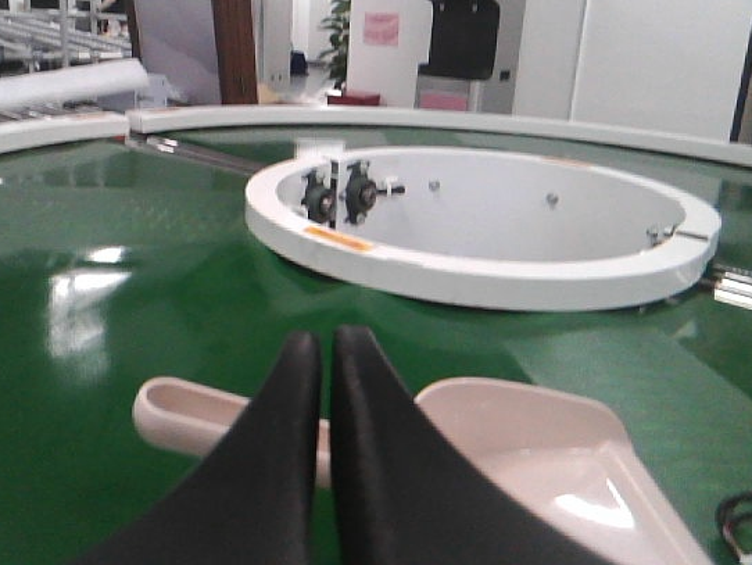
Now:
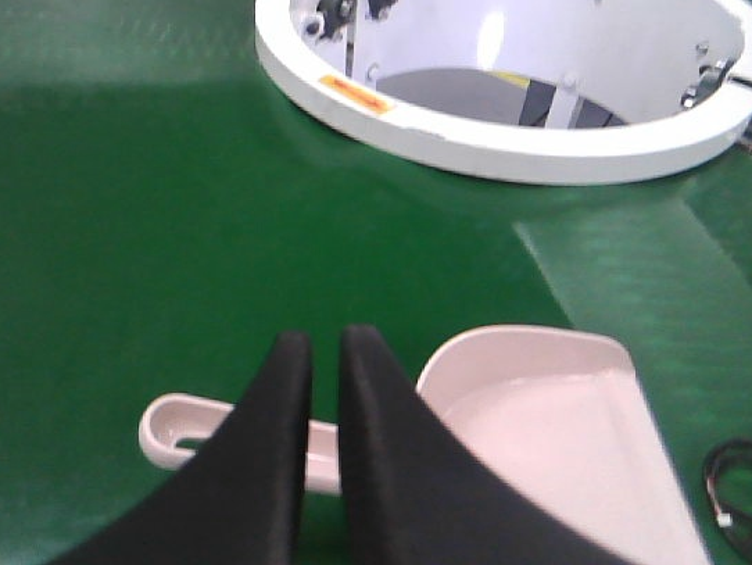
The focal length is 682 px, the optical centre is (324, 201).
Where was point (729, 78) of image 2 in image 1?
[677, 233]
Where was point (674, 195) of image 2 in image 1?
[647, 321]
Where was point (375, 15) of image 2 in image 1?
[353, 220]
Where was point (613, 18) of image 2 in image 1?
[569, 219]
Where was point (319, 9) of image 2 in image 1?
[303, 203]
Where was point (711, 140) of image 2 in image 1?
[669, 274]
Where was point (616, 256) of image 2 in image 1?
[599, 362]
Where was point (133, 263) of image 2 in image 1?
[122, 367]
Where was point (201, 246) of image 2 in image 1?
[190, 355]
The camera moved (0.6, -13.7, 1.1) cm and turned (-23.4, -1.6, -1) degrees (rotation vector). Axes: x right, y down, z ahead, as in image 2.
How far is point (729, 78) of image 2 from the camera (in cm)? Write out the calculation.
In image 1: (677, 233)
Lens distortion: small
With the camera's turn undone = (677, 233) rotated by (23.4, 1.6, 1) degrees = (728, -52)
Shift in y = -52 - 78 = -130 px
Pixels from centre = -52 - 201 = -253 px
Depth = (focal length * move down - pixels from centre * move ahead) / shift = (682 * (-13.7) - (-253) * 1.1) / (-130) = (-9343.4 - (-278.3)) / (-130) = -9065.1 / (-130) = 69.7 cm
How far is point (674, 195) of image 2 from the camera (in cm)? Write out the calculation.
In image 1: (647, 321)
Lens distortion: small
With the camera's turn undone = (647, 321) rotated by (23.4, 1.6, 1) degrees = (675, 44)
Shift in y = 44 - 195 = -151 px
Pixels from centre = 44 - 201 = -157 px
Depth = (focal length * move down - pixels from centre * move ahead) / shift = (682 * (-13.7) - (-157) * 1.1) / (-151) = (-9343.4 - (-172.7)) / (-151) = -9170.7 / (-151) = 60.7 cm
